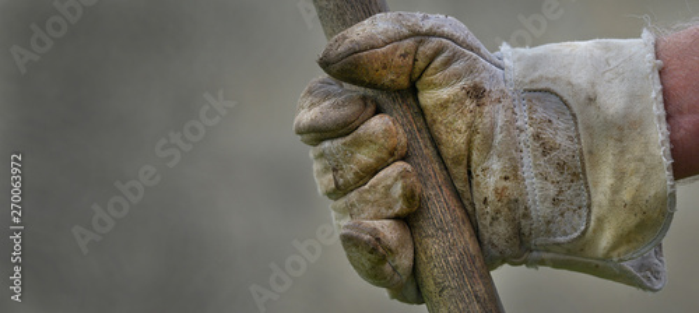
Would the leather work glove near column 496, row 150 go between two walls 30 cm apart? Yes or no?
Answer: yes
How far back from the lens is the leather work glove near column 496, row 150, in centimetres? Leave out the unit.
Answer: 51.7
